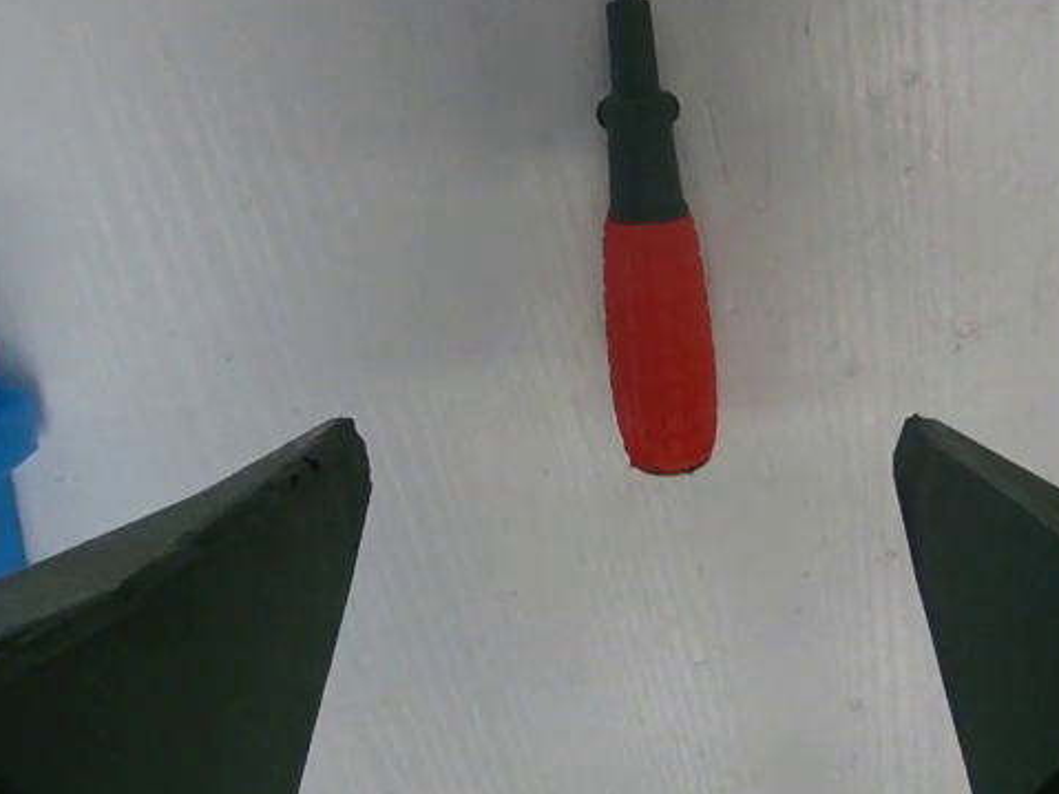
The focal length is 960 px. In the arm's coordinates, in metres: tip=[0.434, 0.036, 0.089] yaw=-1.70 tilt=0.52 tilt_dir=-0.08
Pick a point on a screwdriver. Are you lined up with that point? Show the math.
Screwdriver: at (664, 372)
Going straight down, the gripper lands at: (644, 310)
Gap right in the image: about 0.005 m
Gap up in the image: about -0.013 m
Image right, in the arm's axes = (cos(yaw), sin(yaw)) = (cos(-1.70), sin(-1.70)) = (-0.129, -0.992)
Image up, in the arm's axes = (-sin(yaw), cos(yaw)) = (0.992, -0.129)
Move = gap right * image right + gap up * image up = 0.005 * (-0.129, -0.992) + (-0.013) * (0.992, -0.129) = (-0.014, -0.003) m
New position = tip + move = (0.434, 0.036) + (-0.014, -0.003) = (0.420, 0.033) m
Distance to move = sqrt((-0.014)^2 + (-0.003)^2) = 0.014 m
Lined up (within 0.02 m)? 0.014 < 0.02, so yes
